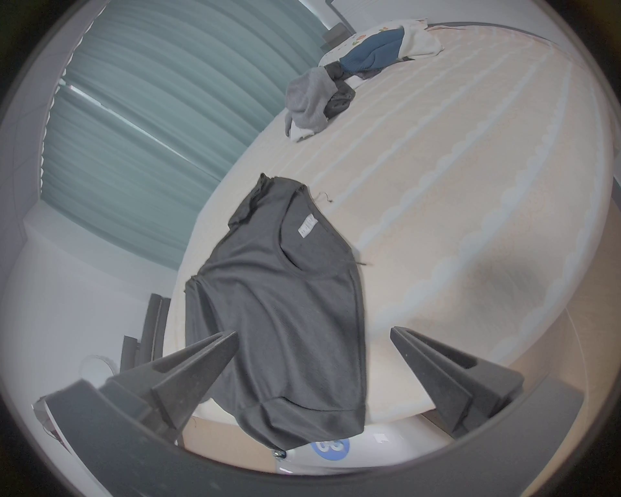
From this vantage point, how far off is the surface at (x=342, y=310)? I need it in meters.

About 0.14 meters

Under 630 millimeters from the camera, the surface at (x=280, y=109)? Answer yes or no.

No

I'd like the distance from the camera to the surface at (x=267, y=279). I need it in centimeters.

About 23 centimeters

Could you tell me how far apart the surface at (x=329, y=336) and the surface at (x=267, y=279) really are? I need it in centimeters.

About 13 centimeters

